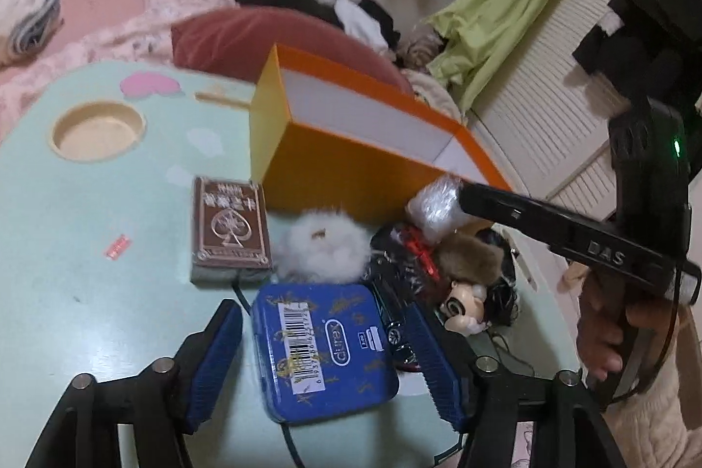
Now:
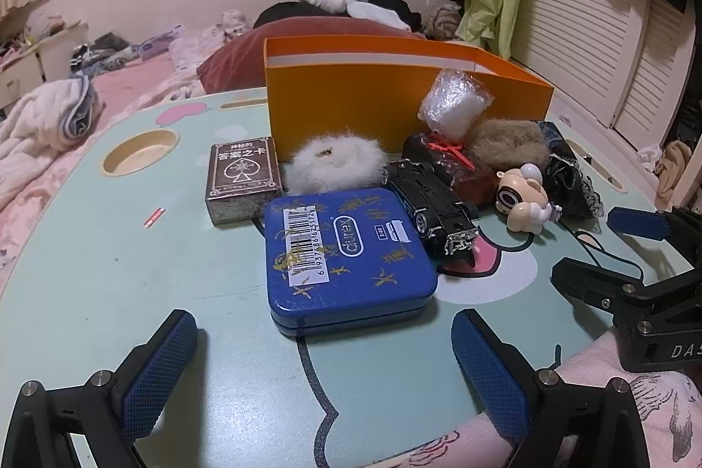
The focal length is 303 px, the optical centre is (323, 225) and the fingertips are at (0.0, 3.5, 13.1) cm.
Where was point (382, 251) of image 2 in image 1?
[364, 361]
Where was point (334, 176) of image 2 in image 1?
[327, 270]
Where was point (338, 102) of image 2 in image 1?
[339, 172]
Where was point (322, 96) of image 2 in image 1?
[327, 163]
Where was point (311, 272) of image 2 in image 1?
[310, 380]
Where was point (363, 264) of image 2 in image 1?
[350, 373]
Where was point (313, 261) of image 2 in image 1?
[311, 369]
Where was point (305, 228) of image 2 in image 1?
[301, 331]
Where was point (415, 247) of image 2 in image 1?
[386, 356]
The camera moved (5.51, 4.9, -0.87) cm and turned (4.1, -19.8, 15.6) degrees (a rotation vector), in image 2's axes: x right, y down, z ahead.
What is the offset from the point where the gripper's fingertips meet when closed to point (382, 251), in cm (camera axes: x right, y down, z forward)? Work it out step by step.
In image 1: (364, 361)
Lens distortion: small
Corrected for the turn = (364, 361) rotated by (-4.1, 19.8, -15.6) degrees = (531, 375)
Disparity in x = 531 - 382 = 149 px
Pixels from centre = 531 - 323 = 208 px
Depth = (focal length · move right - pixels from centre · move ahead) / disparity = (303 · 5.51 - 208 · (-0.87)) / 149 = (1669.53 - (-180.96)) / 149 = 1850.49 / 149 = 12.4 cm
Right of the camera = (x - centre x) · depth / focal length = (382 - 323) · 12.4 / 303 = 2.4 cm
Down from the camera = (y - centre y) · depth / focal length = (251 - 225) · 12.4 / 303 = 1.1 cm
From the fingertips = (right, down, depth) - fingertips = (2.4, 1.1, 12.4) - (0.0, 3.5, 13.1) = (2.4, -2.4, -0.7) cm
Between the fingers? no
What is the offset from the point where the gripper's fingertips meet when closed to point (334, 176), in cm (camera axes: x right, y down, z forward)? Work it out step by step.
In image 1: (327, 270)
Lens distortion: small
Corrected for the turn = (327, 270) rotated by (-4.1, 19.8, -15.6) degrees = (453, 279)
Disparity in x = 453 - 334 = 119 px
Pixels from centre = 453 - 323 = 130 px
Depth = (focal length · move right - pixels from centre · move ahead) / disparity = (303 · 5.51 - 130 · (-0.87)) / 119 = (1669.53 - (-113.1)) / 119 = 1782.63 / 119 = 15.0 cm
Right of the camera = (x - centre x) · depth / focal length = (334 - 323) · 15.0 / 303 = 0.5 cm
Down from the camera = (y - centre y) · depth / focal length = (176 - 225) · 15.0 / 303 = -2.4 cm
From the fingertips = (right, down, depth) - fingertips = (0.5, -2.4, 15.0) - (0.0, 3.5, 13.1) = (0.5, -5.9, 1.9) cm
Between the fingers? no
